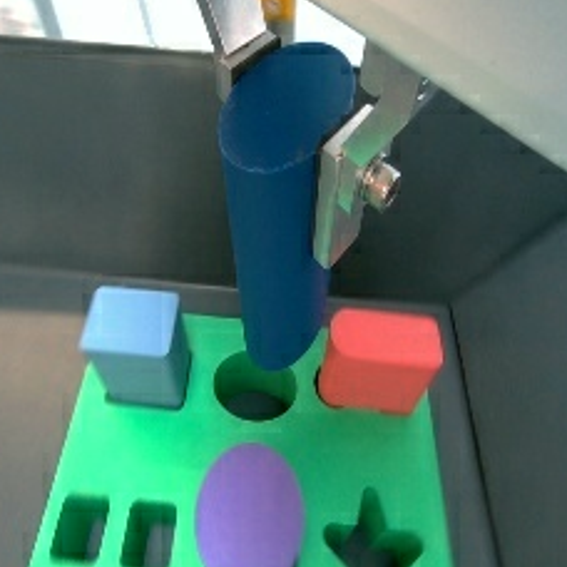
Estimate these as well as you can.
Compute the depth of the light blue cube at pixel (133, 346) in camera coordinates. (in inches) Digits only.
8.3

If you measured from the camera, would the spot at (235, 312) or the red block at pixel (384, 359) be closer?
red block at pixel (384, 359)

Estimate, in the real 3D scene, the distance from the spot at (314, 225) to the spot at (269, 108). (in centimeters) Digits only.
3.2

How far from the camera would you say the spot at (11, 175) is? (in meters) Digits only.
0.299

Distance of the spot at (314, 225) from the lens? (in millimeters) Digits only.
131

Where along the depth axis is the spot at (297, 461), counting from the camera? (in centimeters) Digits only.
24.0

